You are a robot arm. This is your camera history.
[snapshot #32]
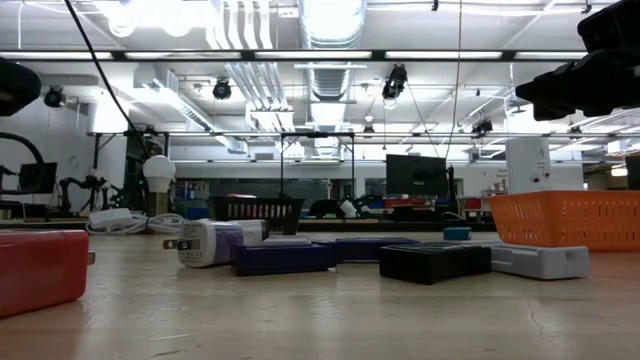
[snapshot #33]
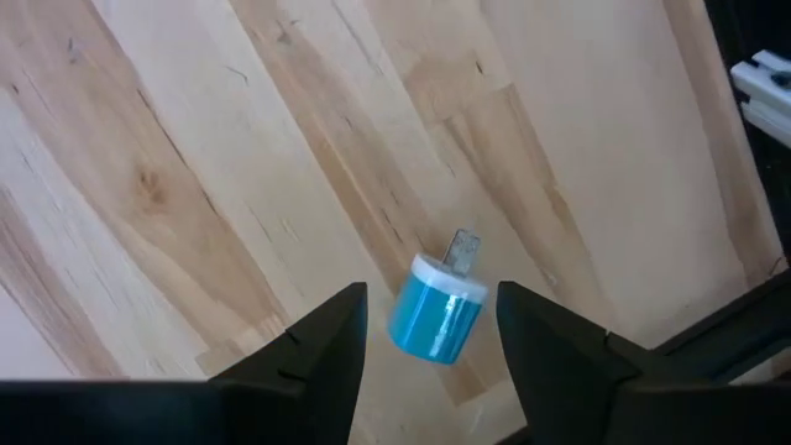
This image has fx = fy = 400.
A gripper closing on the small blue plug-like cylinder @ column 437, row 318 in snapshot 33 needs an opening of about 3.1 cm.
